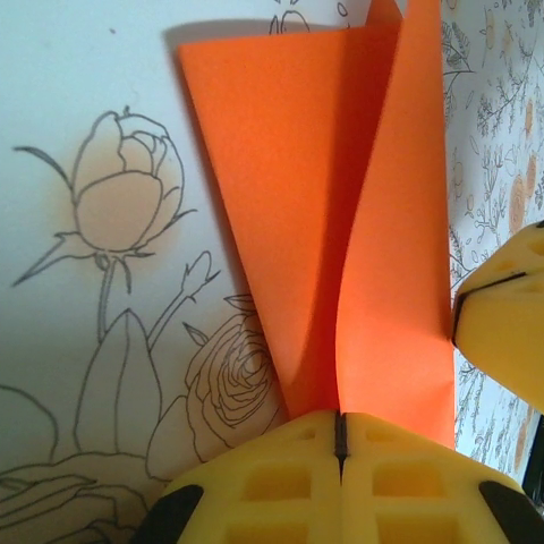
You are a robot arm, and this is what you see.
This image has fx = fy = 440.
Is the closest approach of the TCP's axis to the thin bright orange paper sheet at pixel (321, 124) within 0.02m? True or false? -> false
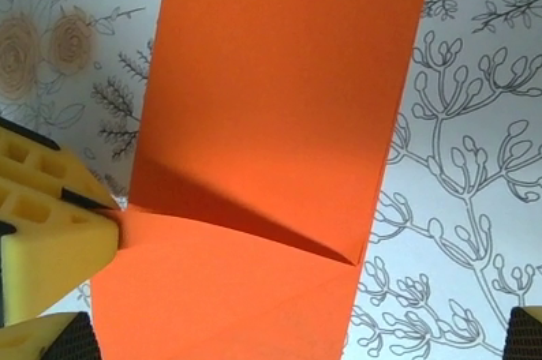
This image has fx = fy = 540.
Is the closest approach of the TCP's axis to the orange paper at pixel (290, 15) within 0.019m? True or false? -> false
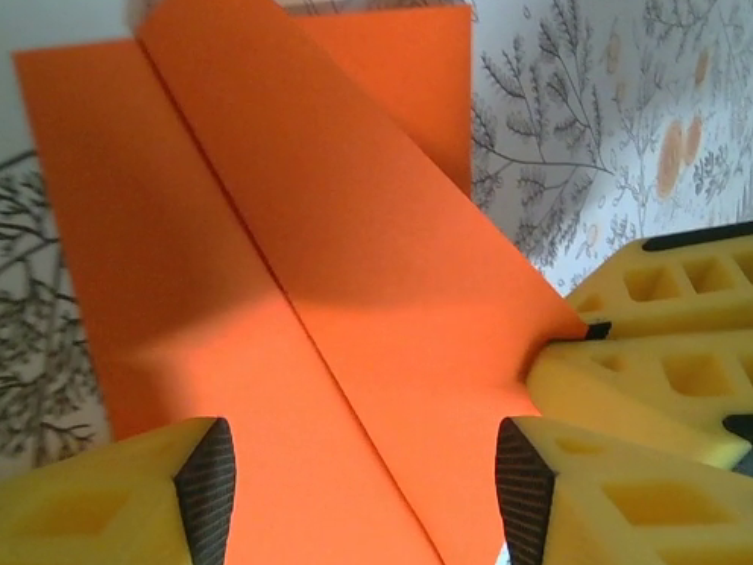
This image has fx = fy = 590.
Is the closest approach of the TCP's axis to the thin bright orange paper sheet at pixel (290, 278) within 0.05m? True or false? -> true
